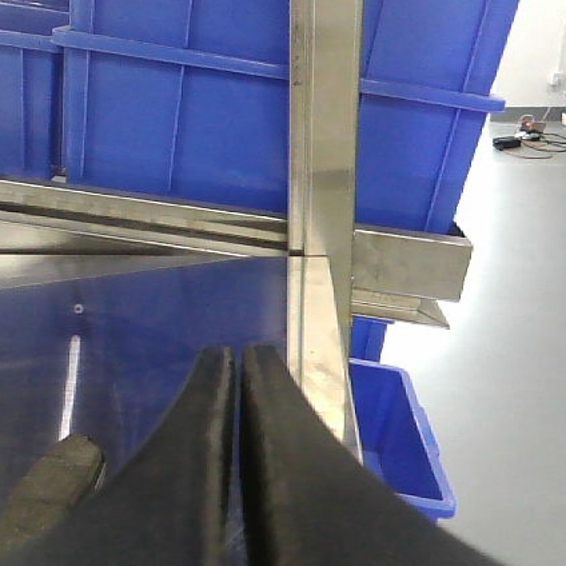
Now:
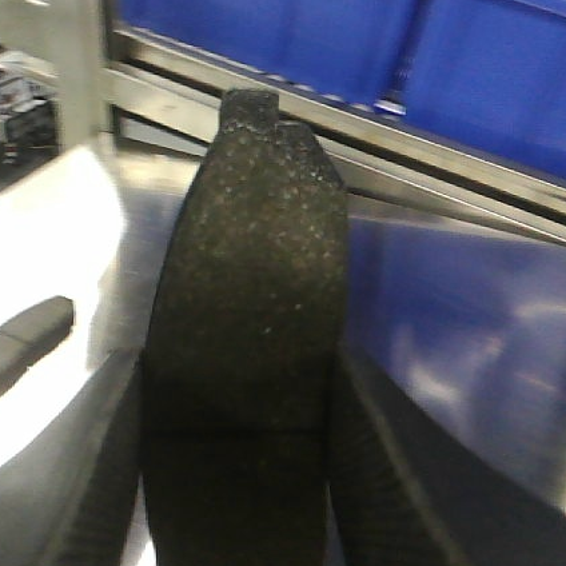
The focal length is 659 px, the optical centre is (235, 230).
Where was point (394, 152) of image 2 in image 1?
[56, 209]
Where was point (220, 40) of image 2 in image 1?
out of view
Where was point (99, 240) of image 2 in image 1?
out of view
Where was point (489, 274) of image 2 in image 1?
[138, 287]
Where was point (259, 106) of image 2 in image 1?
moved
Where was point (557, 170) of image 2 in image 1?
[208, 197]
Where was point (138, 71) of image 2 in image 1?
out of view
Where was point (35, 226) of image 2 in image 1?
out of view
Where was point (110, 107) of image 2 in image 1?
out of view
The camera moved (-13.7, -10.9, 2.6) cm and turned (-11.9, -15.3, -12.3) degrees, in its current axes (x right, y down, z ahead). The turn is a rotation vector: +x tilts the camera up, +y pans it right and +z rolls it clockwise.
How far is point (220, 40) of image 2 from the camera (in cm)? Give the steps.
Match in image 1: out of view, so can't triangulate
Estimated depth ≈ 79.7 cm
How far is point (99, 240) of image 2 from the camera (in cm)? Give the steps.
Match in image 1: out of view, so can't triangulate
Estimated depth ≈ 56.1 cm
